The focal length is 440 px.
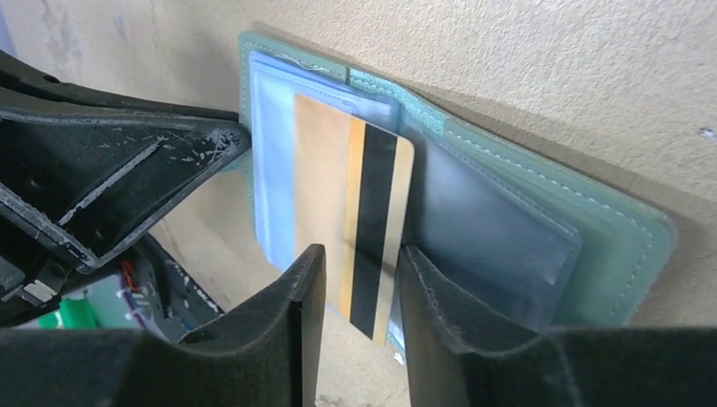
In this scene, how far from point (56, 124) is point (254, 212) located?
0.280 feet

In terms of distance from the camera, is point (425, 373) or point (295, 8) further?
point (295, 8)

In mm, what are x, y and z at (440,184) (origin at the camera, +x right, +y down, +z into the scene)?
(25, -6, 131)

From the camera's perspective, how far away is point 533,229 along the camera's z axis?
11.4 cm

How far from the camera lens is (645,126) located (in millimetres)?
91

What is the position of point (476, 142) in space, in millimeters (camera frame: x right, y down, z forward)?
(32, -17, 118)

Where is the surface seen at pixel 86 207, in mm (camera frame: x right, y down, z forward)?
(-110, 1, 177)

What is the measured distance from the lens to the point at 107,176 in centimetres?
17.5

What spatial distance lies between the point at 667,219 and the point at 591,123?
2.7cm

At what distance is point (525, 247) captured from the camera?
0.385ft

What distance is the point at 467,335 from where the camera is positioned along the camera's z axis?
7.3 cm

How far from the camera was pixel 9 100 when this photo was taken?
153mm

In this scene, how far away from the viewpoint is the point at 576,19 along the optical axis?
93 mm

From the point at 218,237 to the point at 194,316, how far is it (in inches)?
4.77

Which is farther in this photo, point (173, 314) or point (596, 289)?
point (173, 314)

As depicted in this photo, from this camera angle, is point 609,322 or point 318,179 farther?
point 318,179

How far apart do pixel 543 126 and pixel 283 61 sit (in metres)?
0.097

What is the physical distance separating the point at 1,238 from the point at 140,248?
0.228 meters

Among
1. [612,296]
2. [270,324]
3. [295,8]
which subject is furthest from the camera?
[295,8]

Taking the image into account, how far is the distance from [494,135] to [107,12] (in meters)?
0.269

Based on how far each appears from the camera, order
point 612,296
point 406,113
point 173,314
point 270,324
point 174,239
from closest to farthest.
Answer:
point 270,324, point 612,296, point 406,113, point 174,239, point 173,314

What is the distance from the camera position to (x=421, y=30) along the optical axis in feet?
0.398

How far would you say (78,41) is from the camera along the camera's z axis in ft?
1.096
